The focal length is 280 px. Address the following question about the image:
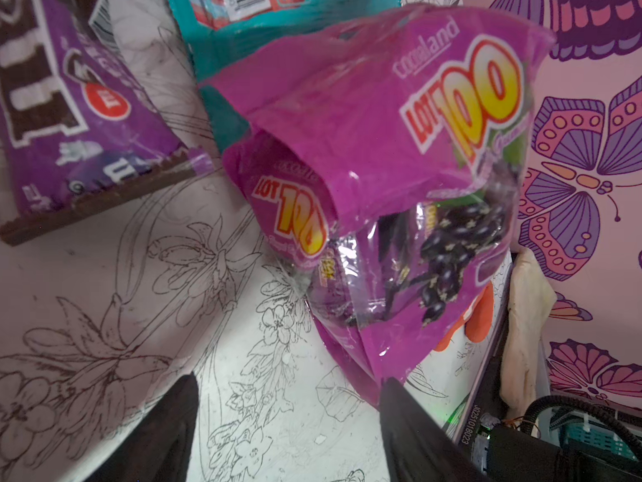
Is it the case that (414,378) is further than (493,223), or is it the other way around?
(414,378)

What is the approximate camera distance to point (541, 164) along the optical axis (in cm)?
44.1

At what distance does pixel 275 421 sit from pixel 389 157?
13.7 centimetres

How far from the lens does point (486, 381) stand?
0.348 metres

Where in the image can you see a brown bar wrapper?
(66, 110)

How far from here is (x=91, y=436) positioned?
0.091m

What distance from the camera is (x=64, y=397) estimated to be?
0.086 m

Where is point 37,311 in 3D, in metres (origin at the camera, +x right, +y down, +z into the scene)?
(-0.092, 0.021, 0.081)

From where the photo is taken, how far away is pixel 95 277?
9.2 cm

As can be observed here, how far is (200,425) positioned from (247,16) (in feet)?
0.536

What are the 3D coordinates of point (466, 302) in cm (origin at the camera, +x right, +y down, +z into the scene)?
(7.8, 3.1, 16.4)

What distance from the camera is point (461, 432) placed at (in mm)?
309

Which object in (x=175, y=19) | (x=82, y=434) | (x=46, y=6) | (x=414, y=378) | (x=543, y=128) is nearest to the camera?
(x=46, y=6)

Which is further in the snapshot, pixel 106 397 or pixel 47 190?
pixel 106 397

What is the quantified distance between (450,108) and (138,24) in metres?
0.123

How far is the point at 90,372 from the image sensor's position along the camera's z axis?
0.091 metres

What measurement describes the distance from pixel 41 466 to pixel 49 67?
112mm

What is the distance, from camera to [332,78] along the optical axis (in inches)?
3.12
